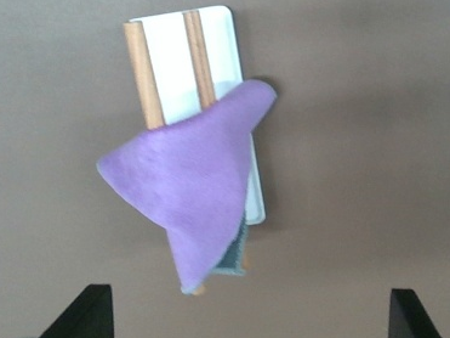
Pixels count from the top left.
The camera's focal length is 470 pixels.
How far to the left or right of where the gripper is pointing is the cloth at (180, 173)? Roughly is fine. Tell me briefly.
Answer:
Maybe 7 centimeters to the left.
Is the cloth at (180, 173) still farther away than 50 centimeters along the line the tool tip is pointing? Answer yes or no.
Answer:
no
